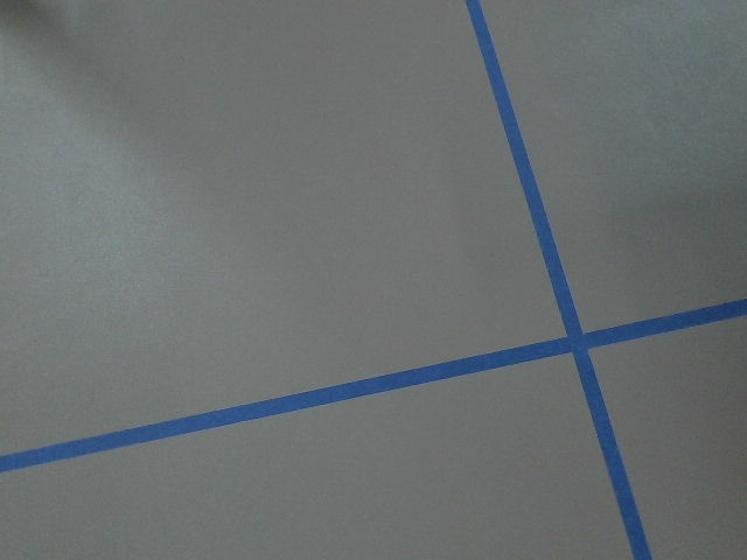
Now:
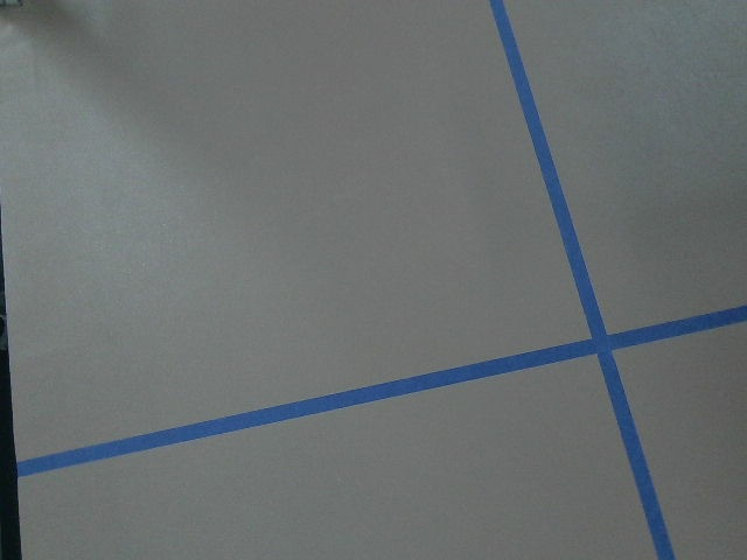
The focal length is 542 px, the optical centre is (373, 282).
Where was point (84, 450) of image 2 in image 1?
[37, 452]
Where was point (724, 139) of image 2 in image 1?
[700, 136]
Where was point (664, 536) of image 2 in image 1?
[642, 543]
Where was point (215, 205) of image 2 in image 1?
[182, 199]
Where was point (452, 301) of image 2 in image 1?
[423, 298]
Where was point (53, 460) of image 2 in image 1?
[3, 462]
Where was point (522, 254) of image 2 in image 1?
[495, 251]
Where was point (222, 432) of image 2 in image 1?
[182, 433]
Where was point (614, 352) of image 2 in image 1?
[590, 351]
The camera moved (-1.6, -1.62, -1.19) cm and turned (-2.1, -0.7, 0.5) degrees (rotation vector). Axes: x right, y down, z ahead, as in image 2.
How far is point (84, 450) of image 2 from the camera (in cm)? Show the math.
Match in image 1: (37, 452)
Lens distortion: small
With the camera's turn undone = (37, 452) rotated by (2.1, 0.7, -0.5) degrees = (51, 432)
Shift in x = 51 - 84 = -33 px
Pixels from centre = 51 - 373 = -322 px
Depth = (focal length * move right - pixels from centre * move ahead) / shift = (542 * (-1.6) - (-322) * (-1.19)) / (-33) = (-867.2 - 383.18) / (-33) = -1250.38 / (-33) = 37.9 cm
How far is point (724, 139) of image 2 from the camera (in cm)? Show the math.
Match in image 1: (700, 136)
Lens distortion: small
With the camera's turn undone = (700, 136) rotated by (2.1, 0.7, -0.5) degrees = (711, 110)
Shift in y = 110 - 139 = -29 px
Pixels from centre = 110 - 282 = -172 px
Depth = (focal length * move down - pixels from centre * move ahead) / shift = (542 * (-1.62) - (-172) * (-1.19)) / (-29) = (-878.04 - 204.68) / (-29) = -1082.72 / (-29) = 37.3 cm
